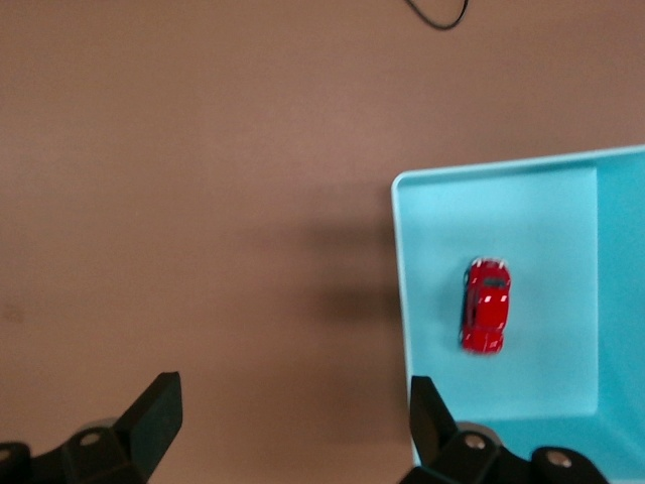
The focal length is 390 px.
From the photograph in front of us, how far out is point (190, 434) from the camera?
52.1 cm

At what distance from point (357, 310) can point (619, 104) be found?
36.4cm

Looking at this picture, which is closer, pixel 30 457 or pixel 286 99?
pixel 30 457

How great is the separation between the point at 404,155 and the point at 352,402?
31.0 centimetres

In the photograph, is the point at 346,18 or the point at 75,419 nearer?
the point at 346,18

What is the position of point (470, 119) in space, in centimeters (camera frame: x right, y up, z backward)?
(16.1, 13.7, -43.0)

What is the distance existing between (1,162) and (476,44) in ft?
1.925

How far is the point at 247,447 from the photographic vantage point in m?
0.516

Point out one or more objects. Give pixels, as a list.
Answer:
- box (402,262)

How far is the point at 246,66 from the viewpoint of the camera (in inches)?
17.45

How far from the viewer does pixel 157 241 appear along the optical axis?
48.4cm

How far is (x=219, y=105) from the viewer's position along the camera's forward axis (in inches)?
17.82

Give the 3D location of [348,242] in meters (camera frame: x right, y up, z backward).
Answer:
(0.027, 0.001, -0.462)

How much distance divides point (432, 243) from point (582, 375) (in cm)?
23.9

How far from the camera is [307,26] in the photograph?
0.431 meters

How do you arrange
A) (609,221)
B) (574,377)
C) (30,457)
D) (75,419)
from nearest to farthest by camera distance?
(30,457) < (609,221) < (574,377) < (75,419)

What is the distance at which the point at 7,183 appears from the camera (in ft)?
1.611

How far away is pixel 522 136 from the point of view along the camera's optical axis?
0.427 m
